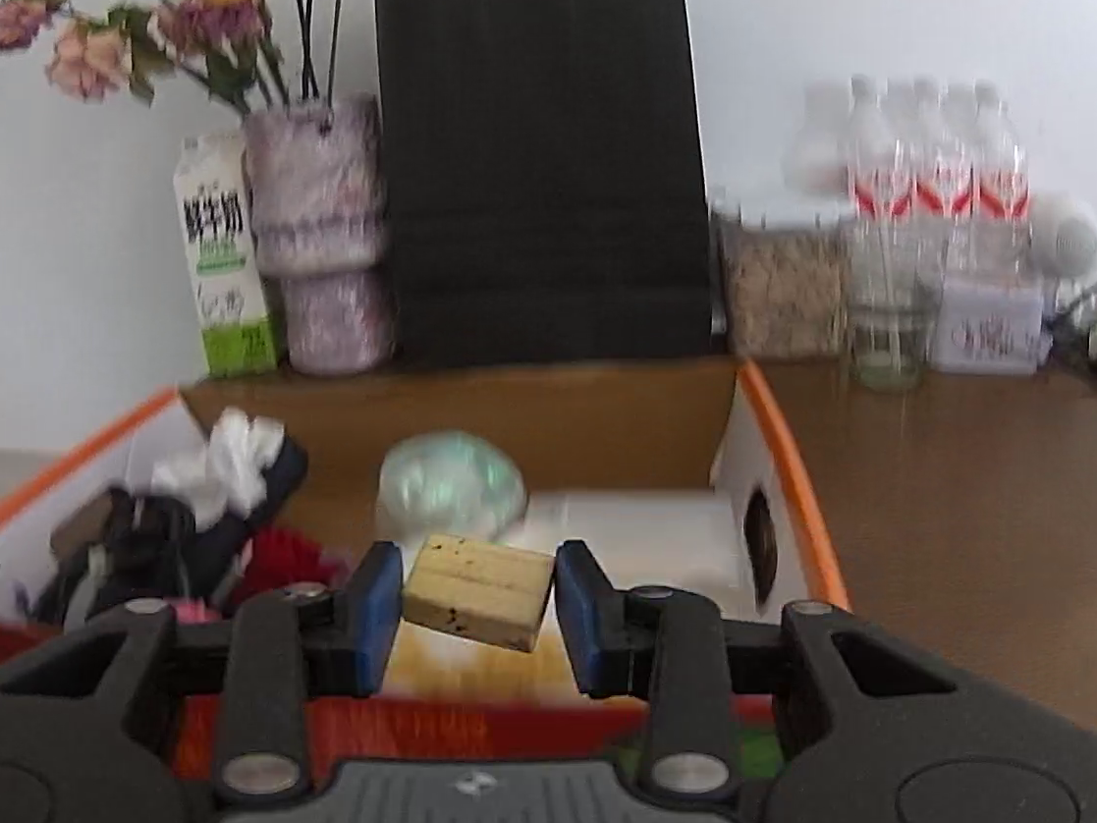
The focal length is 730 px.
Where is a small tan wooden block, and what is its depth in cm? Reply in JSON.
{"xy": [478, 591], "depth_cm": 13.1}
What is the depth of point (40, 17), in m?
0.527
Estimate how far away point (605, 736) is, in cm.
15.5
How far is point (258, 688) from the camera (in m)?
0.069
